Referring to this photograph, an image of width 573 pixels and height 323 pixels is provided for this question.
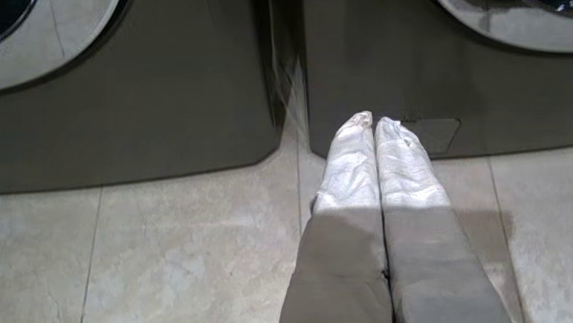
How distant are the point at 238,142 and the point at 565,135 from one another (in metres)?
0.54

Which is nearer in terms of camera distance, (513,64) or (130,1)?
(130,1)

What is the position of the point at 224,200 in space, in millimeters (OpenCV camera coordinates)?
(-101, 64, 828)

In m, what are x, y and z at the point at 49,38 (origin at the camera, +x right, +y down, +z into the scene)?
(-0.239, -0.125, 0.518)

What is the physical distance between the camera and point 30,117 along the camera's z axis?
0.65m

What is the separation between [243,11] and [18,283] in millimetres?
566

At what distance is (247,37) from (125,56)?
0.14m

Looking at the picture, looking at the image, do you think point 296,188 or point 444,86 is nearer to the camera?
point 444,86

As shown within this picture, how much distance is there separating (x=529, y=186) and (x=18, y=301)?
0.84 meters

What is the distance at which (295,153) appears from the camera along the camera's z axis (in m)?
0.86

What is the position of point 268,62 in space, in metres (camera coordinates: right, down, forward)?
(-0.024, -0.136, 0.682)

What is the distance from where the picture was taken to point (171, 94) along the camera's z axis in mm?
635

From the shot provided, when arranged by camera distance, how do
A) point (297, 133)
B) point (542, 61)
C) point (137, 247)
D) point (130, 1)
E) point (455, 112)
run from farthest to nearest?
point (297, 133) → point (137, 247) → point (455, 112) → point (542, 61) → point (130, 1)

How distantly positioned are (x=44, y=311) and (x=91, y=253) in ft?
0.35

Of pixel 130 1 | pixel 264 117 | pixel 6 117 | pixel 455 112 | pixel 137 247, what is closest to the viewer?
pixel 130 1

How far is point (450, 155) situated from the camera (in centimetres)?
80.6

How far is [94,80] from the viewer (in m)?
0.59

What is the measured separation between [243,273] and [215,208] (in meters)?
0.12

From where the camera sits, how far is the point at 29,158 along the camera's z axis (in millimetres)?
737

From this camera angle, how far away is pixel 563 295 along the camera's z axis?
2.343ft

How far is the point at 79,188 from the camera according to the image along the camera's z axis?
835 mm

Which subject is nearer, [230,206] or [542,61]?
[542,61]

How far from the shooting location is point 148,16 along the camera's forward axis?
1.696ft
